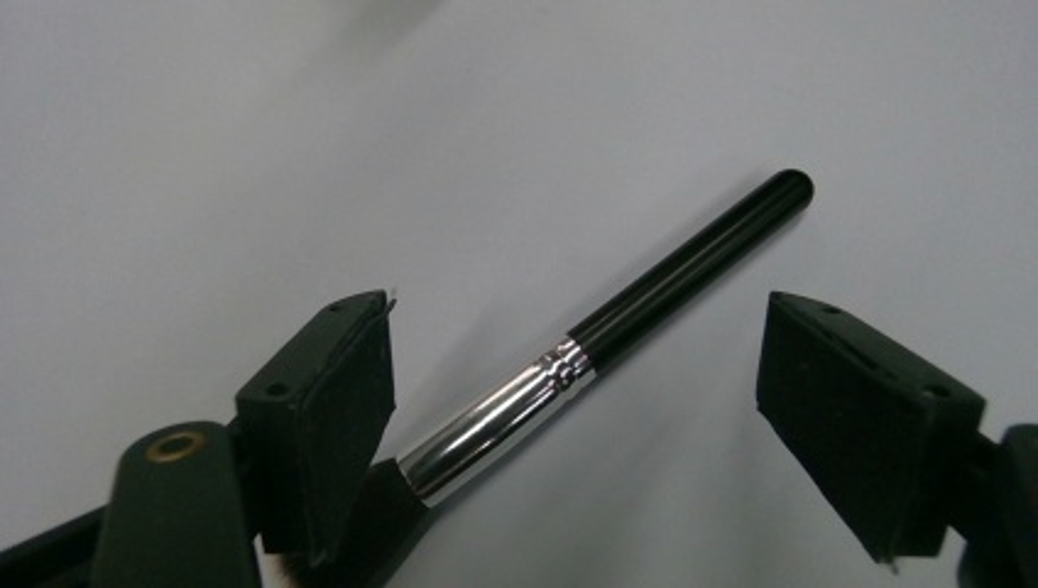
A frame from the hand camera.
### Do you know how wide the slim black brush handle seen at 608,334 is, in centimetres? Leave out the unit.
1.0

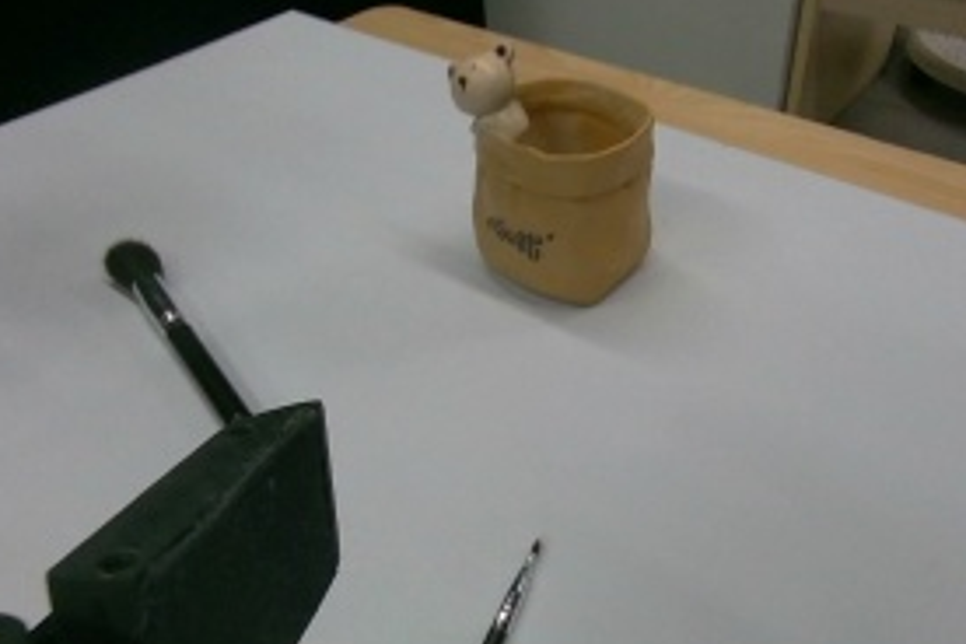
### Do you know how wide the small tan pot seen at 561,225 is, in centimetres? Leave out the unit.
7.5

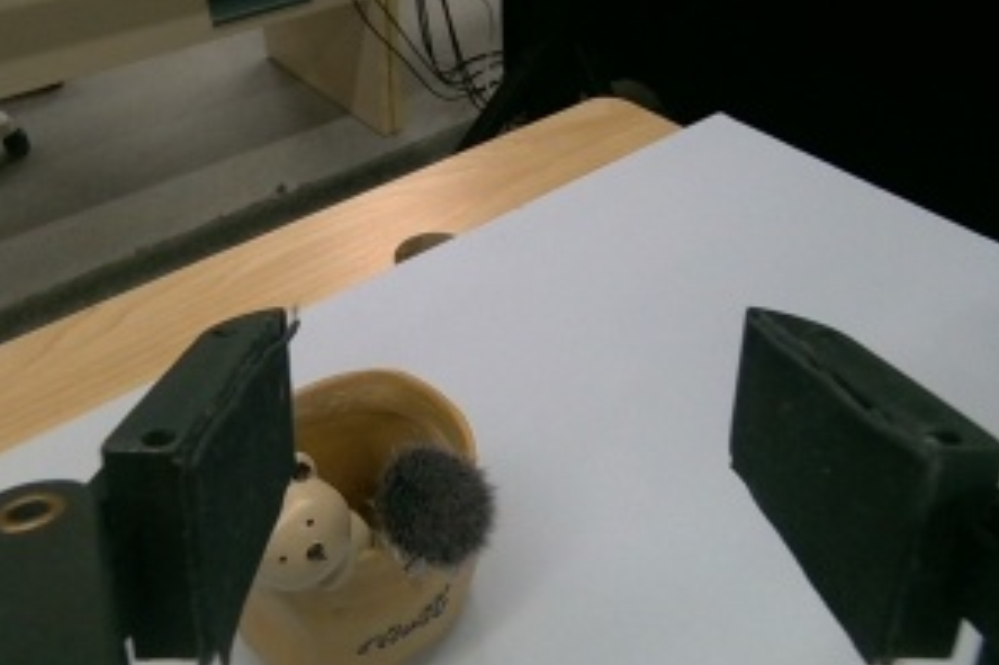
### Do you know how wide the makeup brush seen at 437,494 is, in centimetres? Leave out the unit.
2.3

